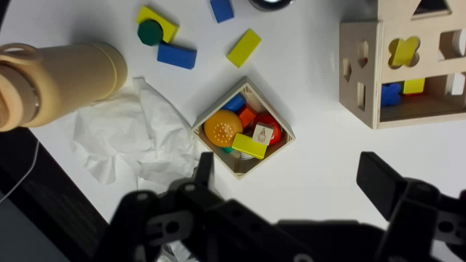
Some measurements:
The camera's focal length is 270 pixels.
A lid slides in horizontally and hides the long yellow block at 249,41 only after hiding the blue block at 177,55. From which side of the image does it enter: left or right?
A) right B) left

B

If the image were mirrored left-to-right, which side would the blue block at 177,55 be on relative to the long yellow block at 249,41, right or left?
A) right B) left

A

